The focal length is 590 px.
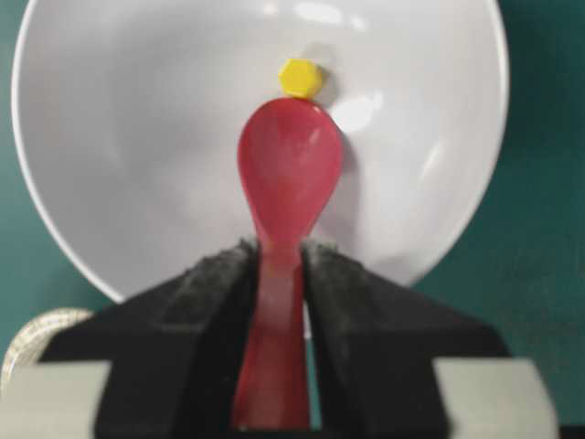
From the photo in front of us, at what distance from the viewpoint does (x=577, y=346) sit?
239 mm

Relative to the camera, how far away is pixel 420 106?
8.41 inches

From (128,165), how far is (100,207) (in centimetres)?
2.4

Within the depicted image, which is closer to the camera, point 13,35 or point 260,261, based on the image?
point 260,261

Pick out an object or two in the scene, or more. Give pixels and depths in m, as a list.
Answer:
- block (300, 79): 0.226 m

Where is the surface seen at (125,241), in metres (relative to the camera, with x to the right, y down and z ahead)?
(-0.056, 0.005, 0.205)

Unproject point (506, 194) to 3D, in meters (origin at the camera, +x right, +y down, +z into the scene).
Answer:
(0.088, -0.014, 0.240)

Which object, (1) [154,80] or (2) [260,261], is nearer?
(2) [260,261]

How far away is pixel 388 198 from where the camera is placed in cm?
21.3

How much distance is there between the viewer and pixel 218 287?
0.365 ft

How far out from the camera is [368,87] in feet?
0.746

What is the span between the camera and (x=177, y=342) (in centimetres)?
8.5

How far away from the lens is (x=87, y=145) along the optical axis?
210 mm

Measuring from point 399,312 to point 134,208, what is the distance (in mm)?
144

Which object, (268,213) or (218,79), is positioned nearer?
(268,213)

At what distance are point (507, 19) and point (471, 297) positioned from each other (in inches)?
4.42

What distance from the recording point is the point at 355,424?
0.075 m

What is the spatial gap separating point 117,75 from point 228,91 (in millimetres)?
42
